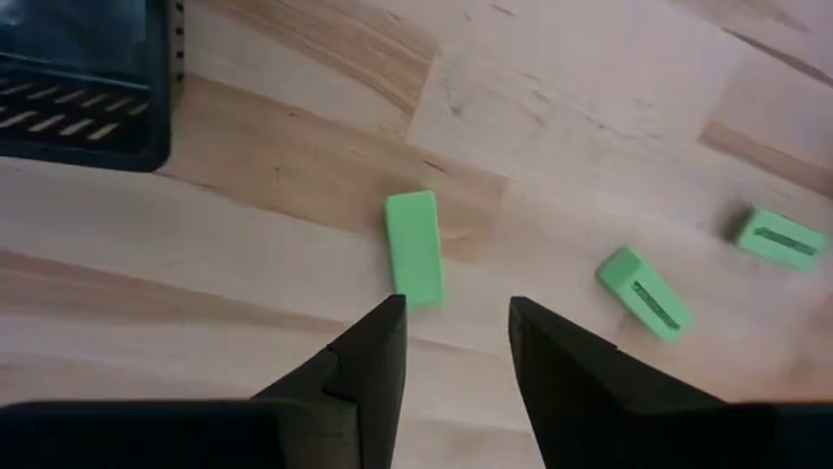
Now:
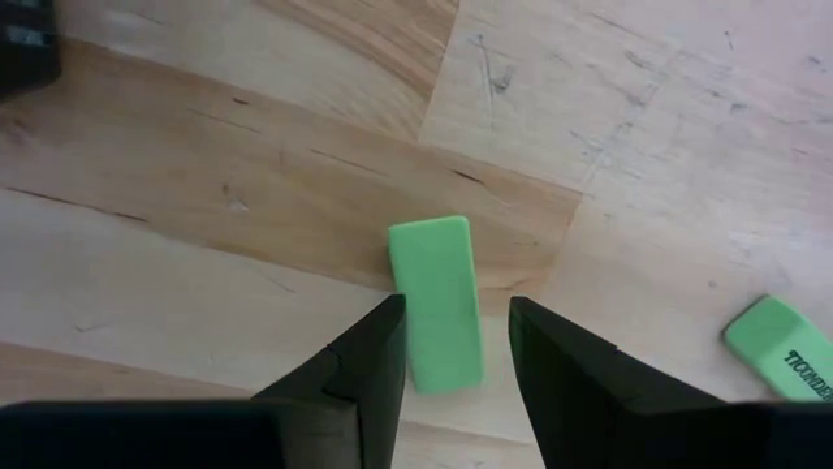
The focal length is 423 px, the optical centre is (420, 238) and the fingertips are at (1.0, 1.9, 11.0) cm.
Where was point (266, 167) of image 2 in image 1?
[306, 156]
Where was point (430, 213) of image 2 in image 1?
[410, 188]
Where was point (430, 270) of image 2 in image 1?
[410, 226]
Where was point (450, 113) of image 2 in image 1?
[426, 126]
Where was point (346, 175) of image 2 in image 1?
[358, 163]
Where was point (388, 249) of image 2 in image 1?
[384, 212]
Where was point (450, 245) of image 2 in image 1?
[423, 210]
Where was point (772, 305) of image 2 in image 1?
[626, 253]
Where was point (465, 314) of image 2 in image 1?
[431, 256]
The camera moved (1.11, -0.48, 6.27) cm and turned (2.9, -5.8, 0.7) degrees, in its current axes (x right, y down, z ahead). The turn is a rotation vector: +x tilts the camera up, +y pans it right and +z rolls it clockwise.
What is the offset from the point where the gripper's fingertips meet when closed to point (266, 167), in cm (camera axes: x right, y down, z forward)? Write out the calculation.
In image 1: (306, 156)
Lens distortion: small
Without the rotation = (306, 156) rotated by (-2.9, 5.8, -0.7) degrees = (351, 181)
Shift in x = 351 − 266 = 85 px
Pixels from centre = 351 − 420 = -69 px
Depth = (focal length × move right − pixels from centre × move ahead) ÷ shift = (423 × 1.11 − (-69) × 6.27) ÷ 85 = (469.53 − (-432.63)) ÷ 85 = 902.16 ÷ 85 = 10.6 cm
Right of the camera = (x − centre x) × depth ÷ focal length = (266 − 420) × 10.6 ÷ 423 = -3.9 cm
Down from the camera = (y − centre y) × depth ÷ focal length = (167 − 238) × 10.6 ÷ 423 = -1.8 cm
From the fingertips = (right, down, depth) − fingertips = (-3.9, -1.8, 10.6) − (1.0, 1.9, 11.0) = (-4.9, -3.7, -0.4) cm
Would the fingertips close on that exact spot? no
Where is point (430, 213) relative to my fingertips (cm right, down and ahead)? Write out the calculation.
In image 1: (410, 188)
Lens distortion: small
Without the rotation = (410, 188) rotated by (-2.9, 5.8, -0.7) degrees = (452, 209)
Shift in x = 452 − 430 = 22 px
Pixels from centre = 452 − 420 = 32 px
Depth = (focal length × move right − pixels from centre × move ahead) ÷ shift = (423 × 1.11 − 32 × 6.27) ÷ 22 = (469.53 − 200.64) ÷ 22 = 268.89 ÷ 22 = 12.2 cm
Right of the camera = (x − centre x) × depth ÷ focal length = (430 − 420) × 12.2 ÷ 423 = 0.3 cm
Down from the camera = (y − centre y) × depth ÷ focal length = (213 − 238) × 12.2 ÷ 423 = -0.7 cm
From the fingertips = (right, down, depth) − fingertips = (0.3, -0.7, 12.2) − (1.0, 1.9, 11.0) = (-0.7, -2.6, 1.2) cm
Would the fingertips close on that exact spot? no
